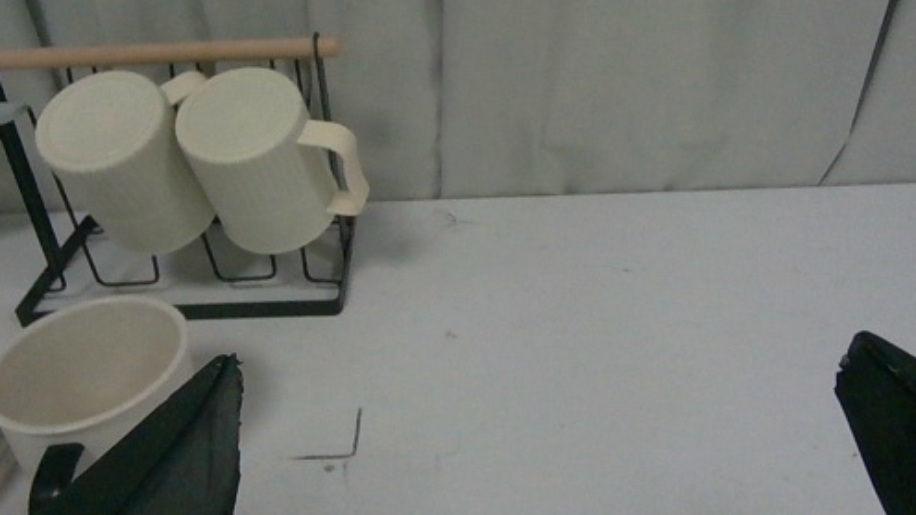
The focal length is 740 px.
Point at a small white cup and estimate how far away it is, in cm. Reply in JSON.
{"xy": [95, 366], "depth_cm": 40.0}
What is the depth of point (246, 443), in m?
0.411
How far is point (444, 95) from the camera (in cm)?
55.3
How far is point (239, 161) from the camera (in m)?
0.405
